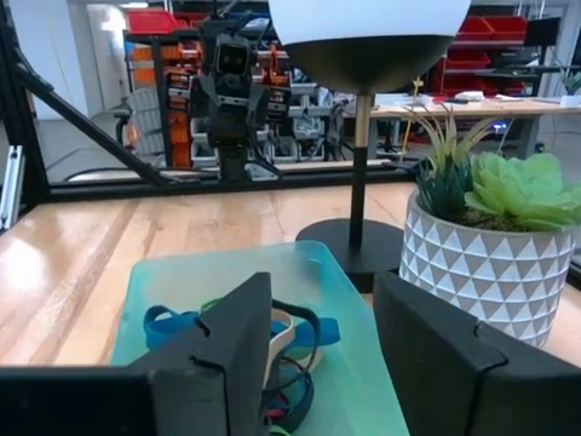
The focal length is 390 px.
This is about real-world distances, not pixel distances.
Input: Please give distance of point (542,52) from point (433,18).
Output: Approximately 4611 mm.
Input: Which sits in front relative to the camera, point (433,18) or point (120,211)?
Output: Point (433,18).
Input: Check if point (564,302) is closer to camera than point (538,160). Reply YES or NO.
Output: NO.
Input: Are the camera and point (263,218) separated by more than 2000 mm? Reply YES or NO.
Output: NO.
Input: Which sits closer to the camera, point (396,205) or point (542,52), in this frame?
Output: Point (396,205).
